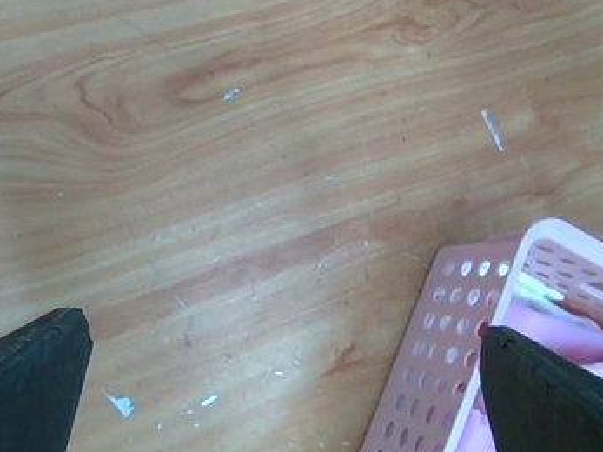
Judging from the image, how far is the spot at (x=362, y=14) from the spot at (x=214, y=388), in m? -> 0.210m.
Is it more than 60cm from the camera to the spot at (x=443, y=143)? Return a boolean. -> False
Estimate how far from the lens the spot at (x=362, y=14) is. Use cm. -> 36.8cm.
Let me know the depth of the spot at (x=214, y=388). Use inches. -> 13.0in.
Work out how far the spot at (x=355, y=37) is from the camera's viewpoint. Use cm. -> 36.6cm.
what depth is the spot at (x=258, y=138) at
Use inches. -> 13.5in.
